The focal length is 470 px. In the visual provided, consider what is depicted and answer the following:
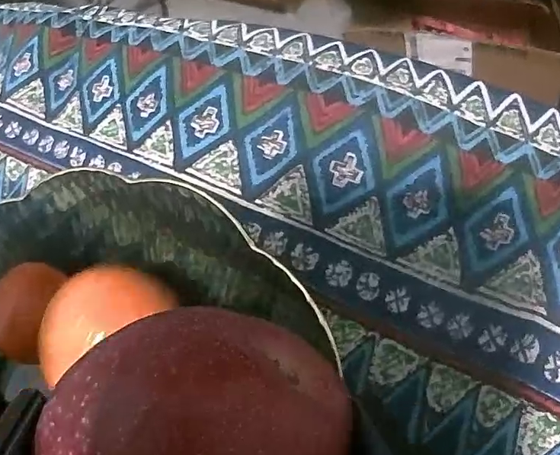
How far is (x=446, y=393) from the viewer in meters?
0.156

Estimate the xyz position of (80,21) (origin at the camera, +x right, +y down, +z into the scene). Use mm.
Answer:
(-119, -134, 258)

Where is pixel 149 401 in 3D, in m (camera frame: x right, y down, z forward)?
(-0.023, 0.031, 0.078)

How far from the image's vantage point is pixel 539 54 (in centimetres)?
44.2

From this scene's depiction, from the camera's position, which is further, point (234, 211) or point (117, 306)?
point (234, 211)

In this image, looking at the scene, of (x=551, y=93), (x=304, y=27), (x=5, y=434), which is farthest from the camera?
(x=304, y=27)

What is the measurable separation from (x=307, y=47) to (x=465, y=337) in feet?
0.482

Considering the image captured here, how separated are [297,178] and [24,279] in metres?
0.131

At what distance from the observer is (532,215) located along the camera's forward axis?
0.169 metres

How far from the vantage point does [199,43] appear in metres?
0.233

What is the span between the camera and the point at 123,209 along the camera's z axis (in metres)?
0.195

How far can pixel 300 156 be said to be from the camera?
0.208 m

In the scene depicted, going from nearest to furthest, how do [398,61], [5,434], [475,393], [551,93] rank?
[5,434] < [475,393] < [398,61] < [551,93]

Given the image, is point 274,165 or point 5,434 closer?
point 5,434

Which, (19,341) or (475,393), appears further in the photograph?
(19,341)

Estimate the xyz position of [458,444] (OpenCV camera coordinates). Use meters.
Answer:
(0.065, 0.072, 0.144)

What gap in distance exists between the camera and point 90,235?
0.207 m

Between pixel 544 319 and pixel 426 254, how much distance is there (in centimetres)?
5.5

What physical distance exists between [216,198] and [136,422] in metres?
0.146

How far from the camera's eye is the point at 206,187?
21.7 centimetres

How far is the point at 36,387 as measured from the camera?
0.668 feet

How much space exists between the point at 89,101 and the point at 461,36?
41.3 centimetres

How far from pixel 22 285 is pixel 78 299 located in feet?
0.149
